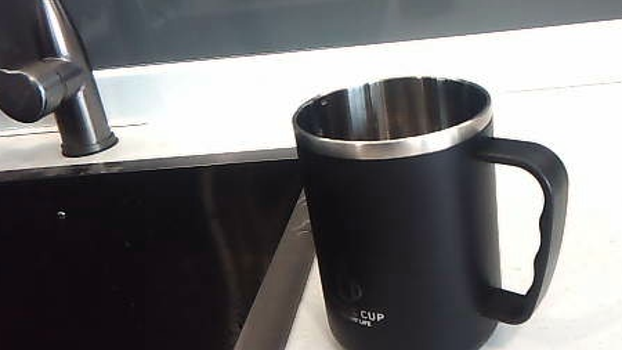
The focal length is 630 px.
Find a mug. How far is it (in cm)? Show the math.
Position in the image: (396, 235)
Edge pixels: (313, 243), (566, 196)
Apparent size = √((566 − 313)² + (243 − 196)²) = 257 px
Physical size ≈ 10.6 cm
Depth = focal length × physical size / apparent size = 630 × 10.6 / 257 = 26.0 cm
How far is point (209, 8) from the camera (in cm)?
61.3
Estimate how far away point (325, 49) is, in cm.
62.2
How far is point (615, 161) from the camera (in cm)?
44.8
